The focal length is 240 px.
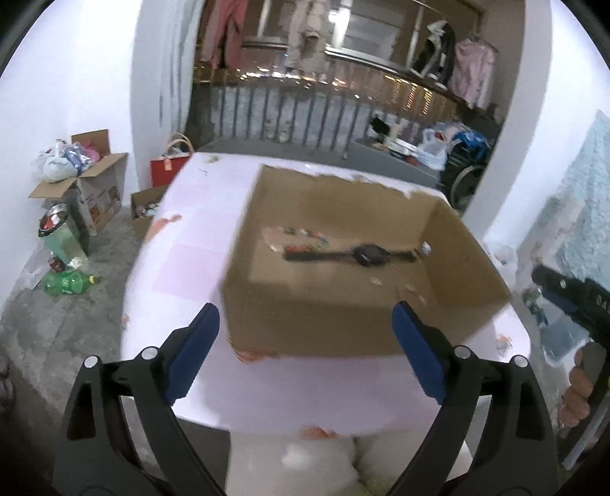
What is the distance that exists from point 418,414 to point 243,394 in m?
0.193

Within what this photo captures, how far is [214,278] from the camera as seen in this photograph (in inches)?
11.38

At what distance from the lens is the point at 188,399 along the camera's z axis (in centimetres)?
17.1

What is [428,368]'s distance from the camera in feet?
0.222

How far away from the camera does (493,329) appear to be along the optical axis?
0.940 ft

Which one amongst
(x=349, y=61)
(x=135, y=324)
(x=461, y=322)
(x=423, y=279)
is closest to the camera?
(x=461, y=322)

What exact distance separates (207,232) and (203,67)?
230.7 centimetres

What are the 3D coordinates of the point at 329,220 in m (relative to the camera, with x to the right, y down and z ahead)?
(0.036, -0.038, 0.375)

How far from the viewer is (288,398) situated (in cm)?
19.4

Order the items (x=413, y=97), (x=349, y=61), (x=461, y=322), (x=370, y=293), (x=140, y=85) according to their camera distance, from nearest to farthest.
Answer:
(x=461, y=322) → (x=370, y=293) → (x=140, y=85) → (x=349, y=61) → (x=413, y=97)

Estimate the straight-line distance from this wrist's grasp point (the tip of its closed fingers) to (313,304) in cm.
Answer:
2.9

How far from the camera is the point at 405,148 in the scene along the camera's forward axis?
1.188 meters

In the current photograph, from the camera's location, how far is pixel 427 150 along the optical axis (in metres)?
1.205

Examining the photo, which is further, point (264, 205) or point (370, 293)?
point (264, 205)

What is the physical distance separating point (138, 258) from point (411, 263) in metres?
0.457

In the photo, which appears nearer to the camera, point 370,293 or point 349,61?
point 370,293

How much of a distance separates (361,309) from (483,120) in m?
2.445

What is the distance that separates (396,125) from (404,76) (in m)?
1.053

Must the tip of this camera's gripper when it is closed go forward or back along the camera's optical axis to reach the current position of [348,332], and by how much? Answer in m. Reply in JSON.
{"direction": "forward", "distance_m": 0.056}

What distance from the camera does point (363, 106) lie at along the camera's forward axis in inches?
78.80

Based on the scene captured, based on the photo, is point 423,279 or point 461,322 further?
point 423,279

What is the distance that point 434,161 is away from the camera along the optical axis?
1188mm

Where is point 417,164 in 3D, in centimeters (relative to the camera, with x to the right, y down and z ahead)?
(62.1, -44.5, 116.6)

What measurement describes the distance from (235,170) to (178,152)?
1.014 metres

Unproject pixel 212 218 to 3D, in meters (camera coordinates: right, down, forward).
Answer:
(-0.162, -0.044, 0.381)

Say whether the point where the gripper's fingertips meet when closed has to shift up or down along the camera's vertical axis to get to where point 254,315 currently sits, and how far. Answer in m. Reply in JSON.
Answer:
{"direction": "down", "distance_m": 0.020}

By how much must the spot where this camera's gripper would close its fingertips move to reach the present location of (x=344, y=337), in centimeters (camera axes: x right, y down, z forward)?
(3.3, 4.7, 6.3)
